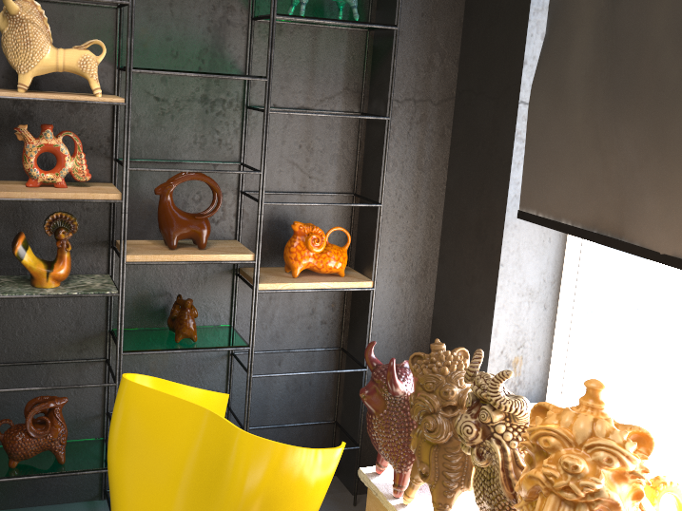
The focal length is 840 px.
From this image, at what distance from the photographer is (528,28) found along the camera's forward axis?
2948 millimetres

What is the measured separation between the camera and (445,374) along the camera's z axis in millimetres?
2265

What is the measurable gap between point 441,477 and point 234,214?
146 centimetres

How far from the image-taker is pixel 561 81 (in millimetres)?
2775

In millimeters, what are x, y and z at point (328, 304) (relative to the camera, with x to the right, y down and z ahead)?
(-54, 207, 3588)

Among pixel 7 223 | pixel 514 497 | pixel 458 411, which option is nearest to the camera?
pixel 514 497

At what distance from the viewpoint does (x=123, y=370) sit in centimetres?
330

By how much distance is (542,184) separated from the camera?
2.89 metres

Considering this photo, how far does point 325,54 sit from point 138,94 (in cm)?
76

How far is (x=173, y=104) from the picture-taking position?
124 inches

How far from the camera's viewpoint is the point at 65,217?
2.93 m

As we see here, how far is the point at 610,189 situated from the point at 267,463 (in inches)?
53.0

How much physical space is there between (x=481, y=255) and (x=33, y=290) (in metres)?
1.65

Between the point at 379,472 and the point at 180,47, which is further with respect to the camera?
the point at 180,47

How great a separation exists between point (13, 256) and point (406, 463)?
161 cm

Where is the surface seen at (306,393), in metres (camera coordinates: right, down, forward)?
(-0.15, 0.60, 3.64)

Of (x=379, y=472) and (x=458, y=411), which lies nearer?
(x=458, y=411)

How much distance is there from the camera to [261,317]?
3479mm

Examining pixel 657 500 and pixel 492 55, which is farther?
pixel 492 55

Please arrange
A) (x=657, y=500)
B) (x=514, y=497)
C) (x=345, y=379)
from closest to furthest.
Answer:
(x=657, y=500)
(x=514, y=497)
(x=345, y=379)

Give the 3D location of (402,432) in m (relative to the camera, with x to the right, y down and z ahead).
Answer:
(0.18, 0.52, 2.49)

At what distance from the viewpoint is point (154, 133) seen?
10.3ft

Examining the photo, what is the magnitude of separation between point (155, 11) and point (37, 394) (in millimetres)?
1522
